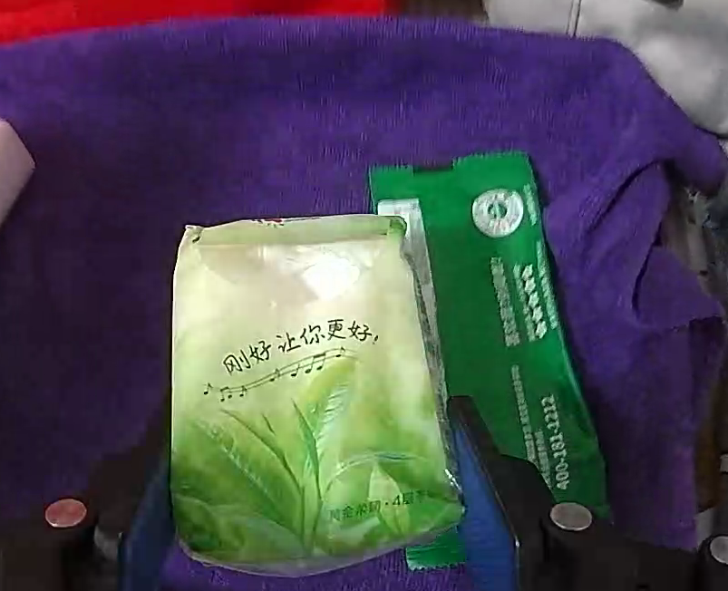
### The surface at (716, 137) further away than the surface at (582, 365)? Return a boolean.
True

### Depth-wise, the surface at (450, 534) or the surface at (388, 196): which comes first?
surface at (450, 534)

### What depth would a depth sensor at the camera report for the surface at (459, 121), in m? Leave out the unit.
0.183

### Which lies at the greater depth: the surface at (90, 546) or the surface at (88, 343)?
surface at (88, 343)

